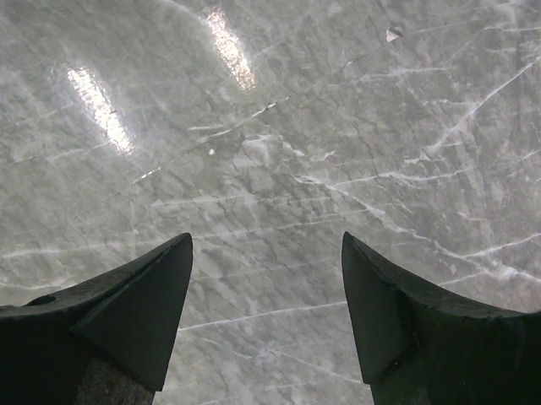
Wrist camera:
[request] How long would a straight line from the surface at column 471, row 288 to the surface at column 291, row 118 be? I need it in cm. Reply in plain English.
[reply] Straight line: 22.4 centimetres.
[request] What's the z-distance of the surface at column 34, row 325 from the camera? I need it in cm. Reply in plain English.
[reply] Around 5.4 centimetres.
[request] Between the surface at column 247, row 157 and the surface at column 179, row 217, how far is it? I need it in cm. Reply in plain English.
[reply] Roughly 6.9 centimetres.
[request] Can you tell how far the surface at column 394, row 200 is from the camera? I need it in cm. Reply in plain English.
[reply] Its depth is about 27.3 centimetres.
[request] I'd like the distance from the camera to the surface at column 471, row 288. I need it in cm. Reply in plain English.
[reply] Approximately 29.9 centimetres.
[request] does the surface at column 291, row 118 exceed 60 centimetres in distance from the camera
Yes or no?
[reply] No.
